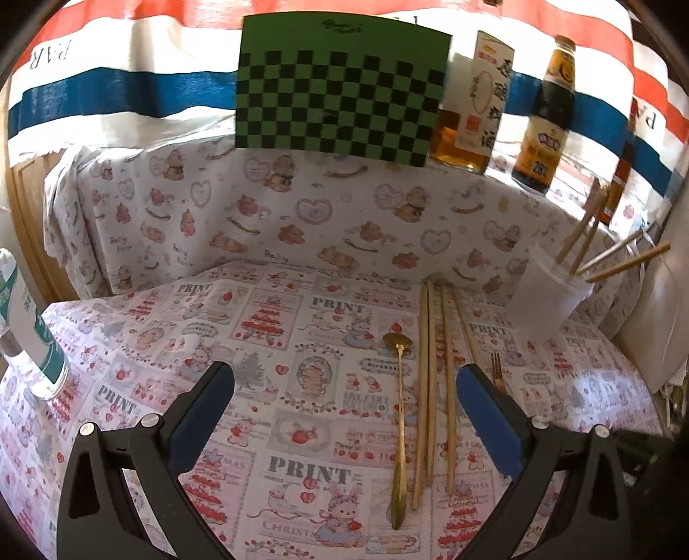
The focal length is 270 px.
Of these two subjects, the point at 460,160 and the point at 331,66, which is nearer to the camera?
the point at 331,66

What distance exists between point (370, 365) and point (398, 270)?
0.429 feet

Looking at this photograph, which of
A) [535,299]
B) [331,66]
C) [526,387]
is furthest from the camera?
[535,299]

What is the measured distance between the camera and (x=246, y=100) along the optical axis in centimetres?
17.4

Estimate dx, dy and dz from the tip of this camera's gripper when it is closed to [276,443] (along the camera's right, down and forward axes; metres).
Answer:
(-0.046, 0.072, 0.025)

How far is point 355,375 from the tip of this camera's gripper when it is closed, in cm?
8.9

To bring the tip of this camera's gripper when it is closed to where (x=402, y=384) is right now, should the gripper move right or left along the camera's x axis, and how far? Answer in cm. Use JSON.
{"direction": "right", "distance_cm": 5.1}

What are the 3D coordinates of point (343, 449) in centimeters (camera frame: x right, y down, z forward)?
(0.1, 11.2, 15.9)

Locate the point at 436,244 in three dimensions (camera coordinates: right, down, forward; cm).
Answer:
(10.3, -4.8, 27.9)

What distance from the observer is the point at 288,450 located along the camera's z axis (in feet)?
0.502

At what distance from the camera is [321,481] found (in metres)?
0.138

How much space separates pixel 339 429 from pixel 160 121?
374mm

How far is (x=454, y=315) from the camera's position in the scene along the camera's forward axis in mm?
285

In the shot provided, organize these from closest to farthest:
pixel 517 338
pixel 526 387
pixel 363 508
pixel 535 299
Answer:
1. pixel 363 508
2. pixel 526 387
3. pixel 535 299
4. pixel 517 338

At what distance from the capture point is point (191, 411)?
0.233ft

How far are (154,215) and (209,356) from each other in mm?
209

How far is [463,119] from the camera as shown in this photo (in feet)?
0.668

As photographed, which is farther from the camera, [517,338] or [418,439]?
[517,338]

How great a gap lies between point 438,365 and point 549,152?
0.295m

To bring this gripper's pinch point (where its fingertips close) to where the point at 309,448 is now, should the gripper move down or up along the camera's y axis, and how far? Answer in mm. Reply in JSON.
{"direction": "down", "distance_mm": 75}

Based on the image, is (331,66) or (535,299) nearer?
(331,66)

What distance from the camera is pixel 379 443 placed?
0.541ft

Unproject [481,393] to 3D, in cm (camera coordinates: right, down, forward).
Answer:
(5.2, 4.0, 8.4)

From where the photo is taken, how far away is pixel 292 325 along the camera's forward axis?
0.243 m

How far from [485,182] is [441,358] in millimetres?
187

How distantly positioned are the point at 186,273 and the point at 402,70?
33.2cm

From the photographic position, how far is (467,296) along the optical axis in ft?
1.032
